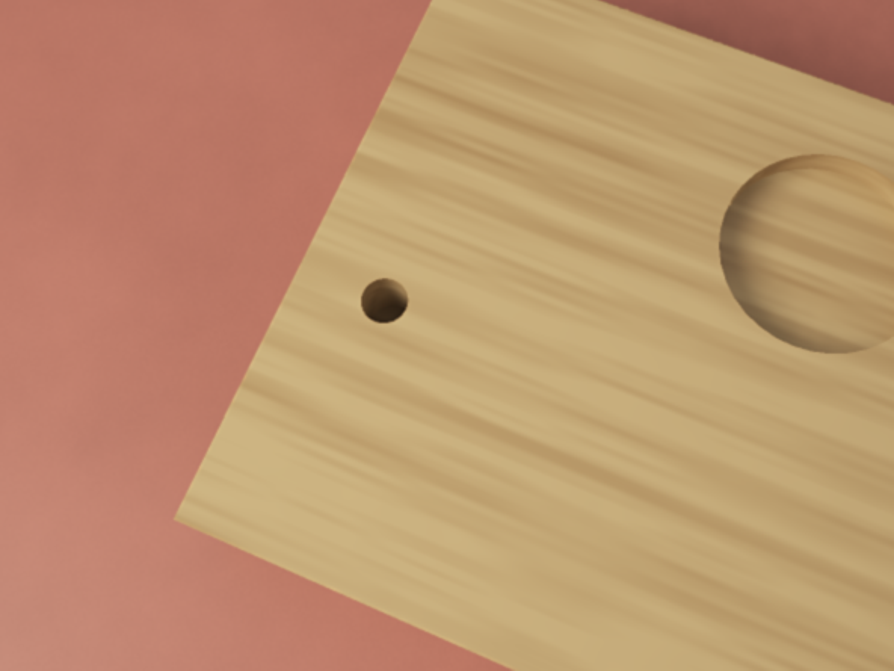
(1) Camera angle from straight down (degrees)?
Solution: 16
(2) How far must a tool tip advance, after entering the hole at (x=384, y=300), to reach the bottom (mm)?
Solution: 19
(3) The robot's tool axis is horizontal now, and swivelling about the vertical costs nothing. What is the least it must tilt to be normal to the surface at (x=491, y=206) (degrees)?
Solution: 90
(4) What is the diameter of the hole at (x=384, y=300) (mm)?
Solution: 10
